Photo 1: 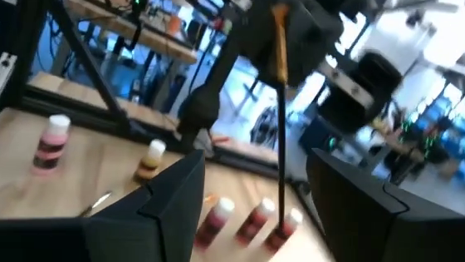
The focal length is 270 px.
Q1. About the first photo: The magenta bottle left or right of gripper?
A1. left

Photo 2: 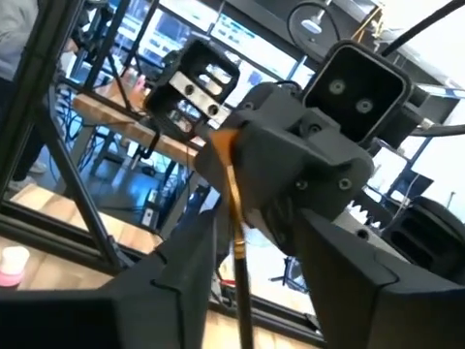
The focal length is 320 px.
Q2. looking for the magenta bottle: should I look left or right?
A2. left

